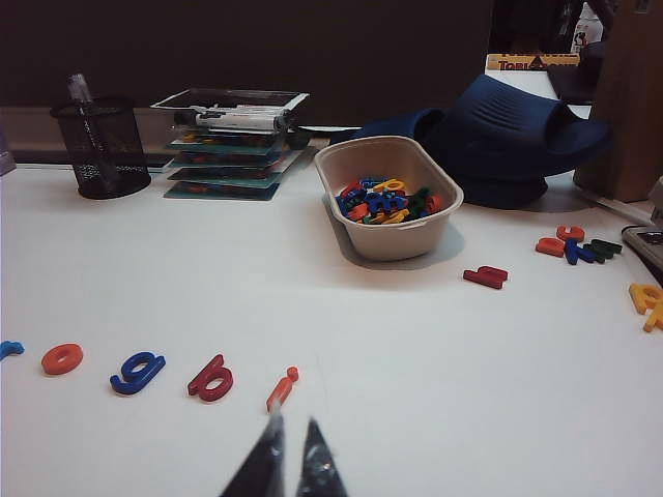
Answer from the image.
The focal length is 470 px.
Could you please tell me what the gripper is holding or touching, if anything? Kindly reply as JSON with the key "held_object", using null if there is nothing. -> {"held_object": null}
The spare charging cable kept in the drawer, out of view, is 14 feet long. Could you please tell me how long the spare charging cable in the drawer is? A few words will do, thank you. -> 14 feet long
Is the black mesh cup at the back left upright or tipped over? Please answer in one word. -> Upright
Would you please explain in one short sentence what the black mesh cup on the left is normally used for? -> It is normally used for holding pens and pencils.
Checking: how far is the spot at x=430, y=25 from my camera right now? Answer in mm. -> 620 millimeters
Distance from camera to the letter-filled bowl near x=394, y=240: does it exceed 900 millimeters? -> no
